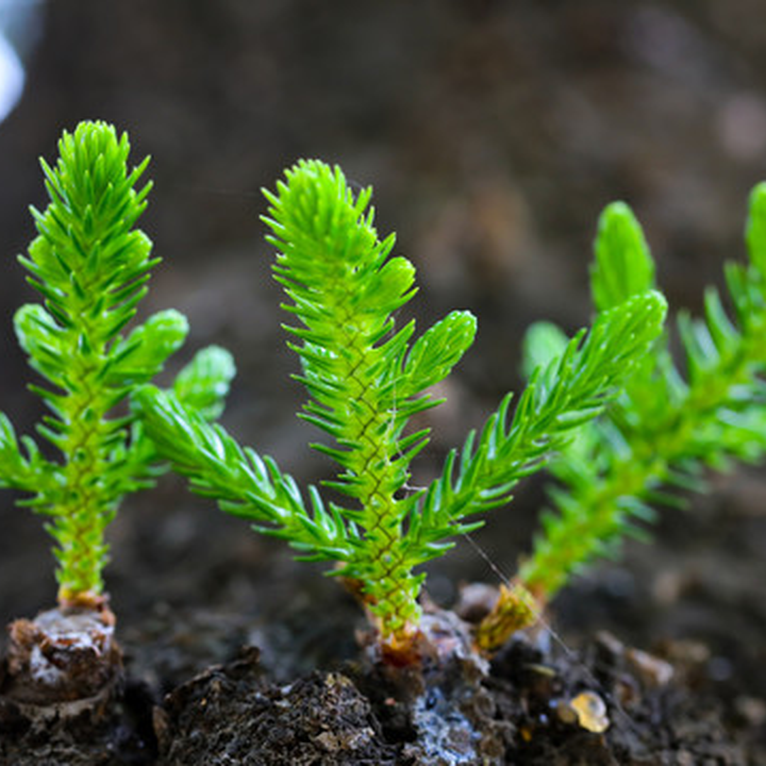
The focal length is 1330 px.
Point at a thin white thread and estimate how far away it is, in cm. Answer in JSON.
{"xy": [545, 626], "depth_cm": 16.4}
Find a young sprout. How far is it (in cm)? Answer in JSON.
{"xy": [384, 405], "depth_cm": 14.0}
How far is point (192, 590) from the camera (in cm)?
20.8
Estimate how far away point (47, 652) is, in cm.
14.7
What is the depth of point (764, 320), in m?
0.178
